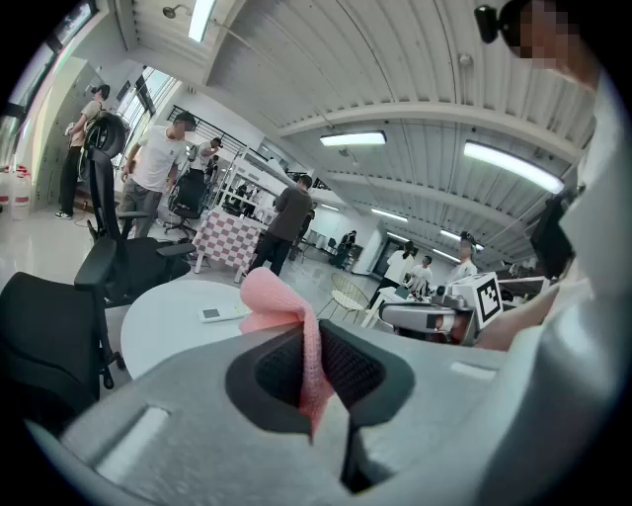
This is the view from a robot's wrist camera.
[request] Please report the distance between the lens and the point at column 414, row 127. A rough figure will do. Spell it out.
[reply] five feet
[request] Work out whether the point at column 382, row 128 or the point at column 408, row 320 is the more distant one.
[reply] the point at column 382, row 128
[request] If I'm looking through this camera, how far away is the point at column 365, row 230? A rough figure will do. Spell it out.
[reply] sixteen feet
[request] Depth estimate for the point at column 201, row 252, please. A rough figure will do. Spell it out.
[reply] five feet
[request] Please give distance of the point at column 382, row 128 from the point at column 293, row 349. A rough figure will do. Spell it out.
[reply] nine feet
